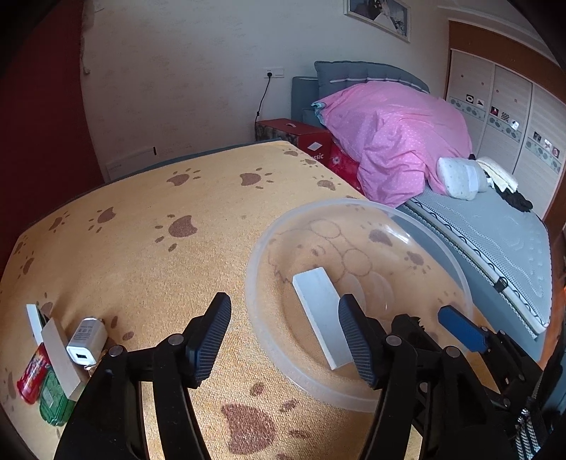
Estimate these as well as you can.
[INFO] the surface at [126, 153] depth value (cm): 114
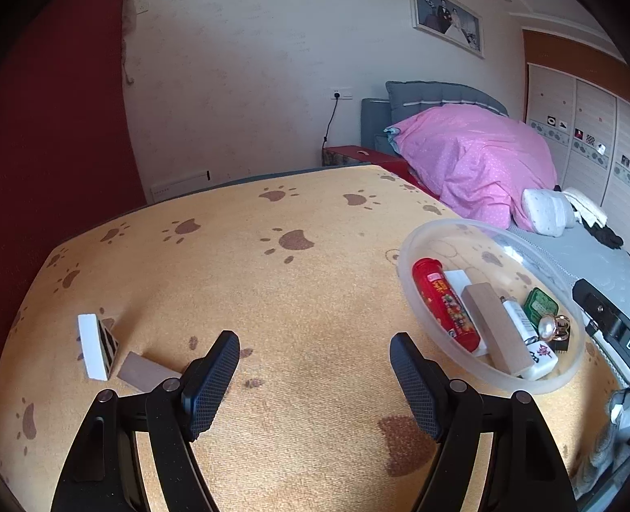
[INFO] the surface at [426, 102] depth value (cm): 142
